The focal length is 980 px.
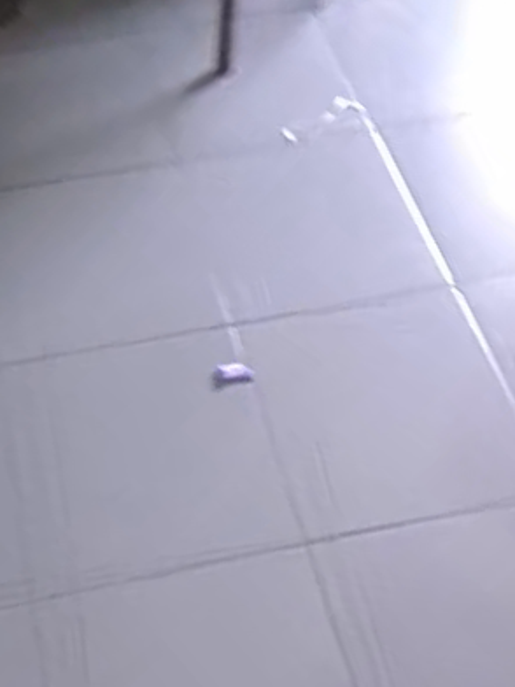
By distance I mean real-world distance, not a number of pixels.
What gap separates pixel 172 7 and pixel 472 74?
2.249 ft

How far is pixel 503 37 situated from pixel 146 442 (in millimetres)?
1392

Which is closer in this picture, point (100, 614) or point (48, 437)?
point (100, 614)

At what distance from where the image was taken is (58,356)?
1.602 metres

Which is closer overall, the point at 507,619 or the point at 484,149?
the point at 507,619

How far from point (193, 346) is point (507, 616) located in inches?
24.63

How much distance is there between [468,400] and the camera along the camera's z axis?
164.1 centimetres

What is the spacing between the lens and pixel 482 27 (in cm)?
233.4

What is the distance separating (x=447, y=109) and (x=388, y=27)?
244 mm

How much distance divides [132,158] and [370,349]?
0.618 m

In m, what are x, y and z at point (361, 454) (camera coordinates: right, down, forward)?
(0.160, 0.174, 1.586)

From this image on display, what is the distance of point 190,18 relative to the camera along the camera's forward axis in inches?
82.23

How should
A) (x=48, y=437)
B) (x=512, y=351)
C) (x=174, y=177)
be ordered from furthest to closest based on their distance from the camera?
1. (x=174, y=177)
2. (x=512, y=351)
3. (x=48, y=437)

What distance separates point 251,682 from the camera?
1.324 metres

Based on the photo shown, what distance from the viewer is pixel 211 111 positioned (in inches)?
78.25

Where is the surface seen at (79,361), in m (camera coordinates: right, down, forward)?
(-0.295, 0.030, 1.603)

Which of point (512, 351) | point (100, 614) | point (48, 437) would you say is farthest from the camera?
point (512, 351)

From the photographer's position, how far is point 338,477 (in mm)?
1564

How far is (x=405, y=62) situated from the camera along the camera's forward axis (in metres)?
2.186

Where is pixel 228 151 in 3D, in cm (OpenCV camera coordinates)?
(-5.9, -38.0, 193.3)

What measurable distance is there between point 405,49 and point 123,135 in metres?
0.690

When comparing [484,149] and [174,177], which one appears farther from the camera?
[484,149]

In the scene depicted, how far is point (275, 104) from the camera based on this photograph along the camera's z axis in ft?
6.569
